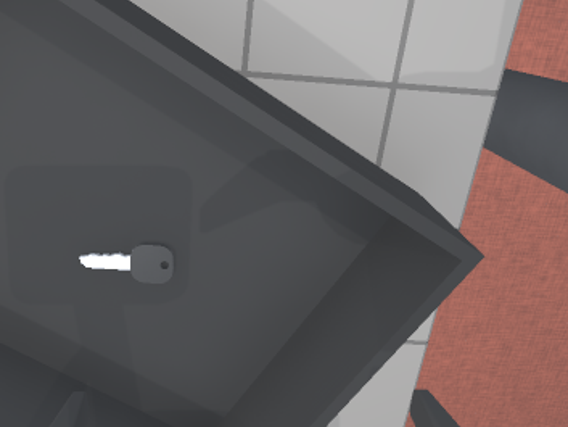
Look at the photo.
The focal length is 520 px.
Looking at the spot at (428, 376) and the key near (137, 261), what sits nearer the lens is the key near (137, 261).
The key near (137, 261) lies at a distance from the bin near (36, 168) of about 5.8 cm.
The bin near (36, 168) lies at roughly 20.6 cm from the camera.
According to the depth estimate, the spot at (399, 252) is 21.1 cm from the camera.
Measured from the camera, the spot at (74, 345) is 23.9 cm away.
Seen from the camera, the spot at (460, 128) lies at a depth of 22.5 cm.
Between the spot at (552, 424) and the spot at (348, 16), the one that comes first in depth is the spot at (348, 16).
